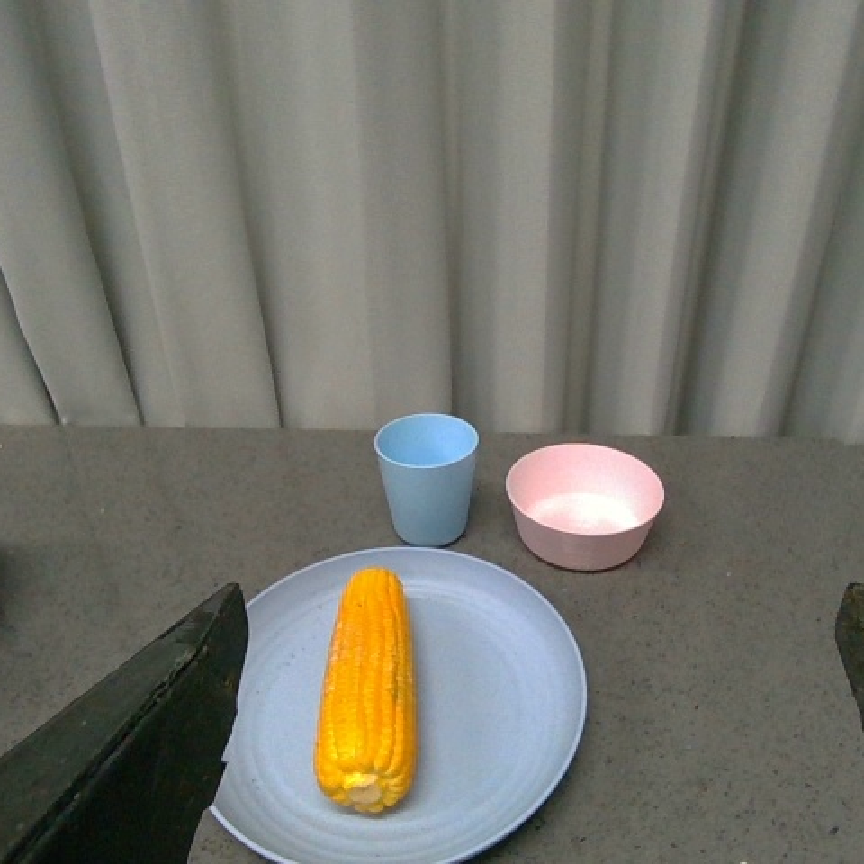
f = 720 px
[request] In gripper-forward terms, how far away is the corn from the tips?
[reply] about 156 mm
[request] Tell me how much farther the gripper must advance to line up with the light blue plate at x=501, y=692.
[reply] about 219 mm
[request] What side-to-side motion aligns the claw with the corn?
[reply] left: 59 mm
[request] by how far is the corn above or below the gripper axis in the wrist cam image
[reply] down: 231 mm
